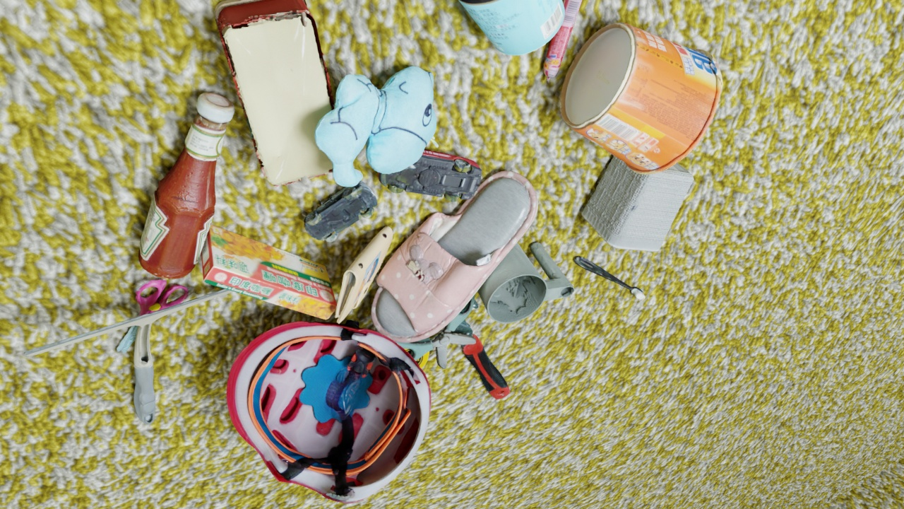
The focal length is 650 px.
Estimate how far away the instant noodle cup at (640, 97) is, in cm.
71.8
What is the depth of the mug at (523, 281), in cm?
86.4
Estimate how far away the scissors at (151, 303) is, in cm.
77.4
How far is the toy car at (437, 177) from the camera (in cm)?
75.1
